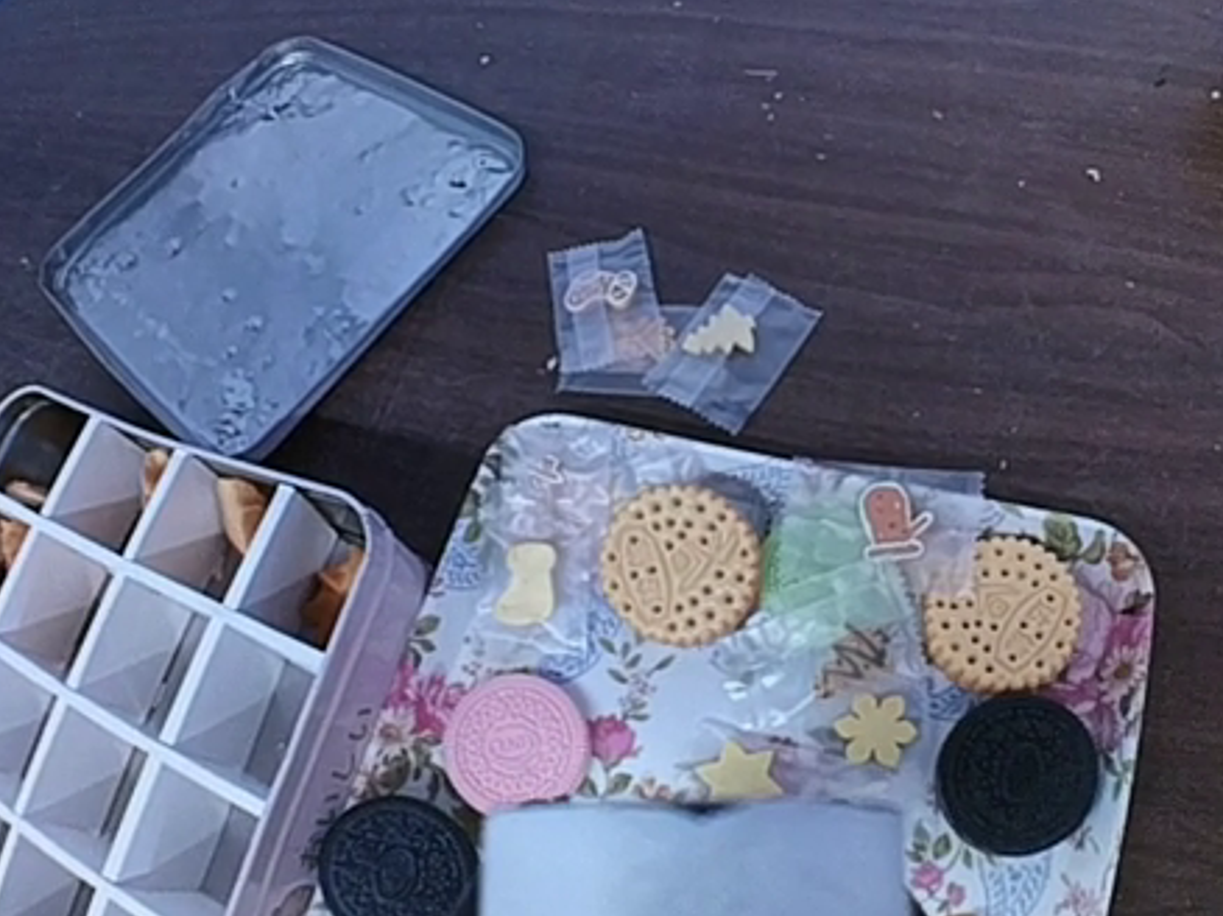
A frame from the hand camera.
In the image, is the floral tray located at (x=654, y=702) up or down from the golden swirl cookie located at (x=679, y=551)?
down
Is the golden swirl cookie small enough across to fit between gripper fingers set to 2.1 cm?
no
